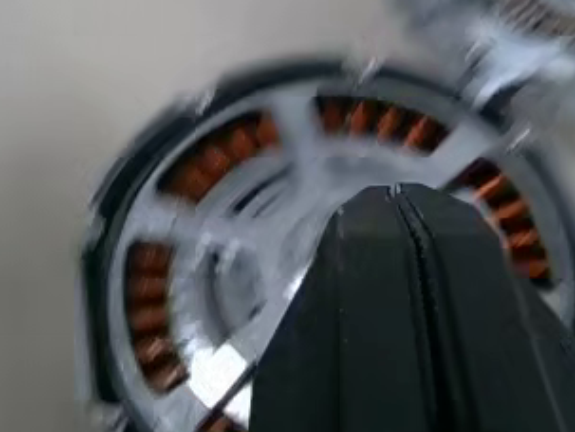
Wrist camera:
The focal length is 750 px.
<question>am i right that the spot at pixel column 107, row 415 is further from camera than the spot at pixel column 325, row 144
(yes/no)</question>
<answer>No</answer>
<question>what is distance of the spot at pixel column 291, row 103 to the camera
In mm, please. Digits only.</question>
<answer>153</answer>
<question>Please estimate how far the spot at pixel column 224, row 198 lies from the spot at pixel column 325, row 144. In mm, please. Digits only.</question>
<answer>24</answer>
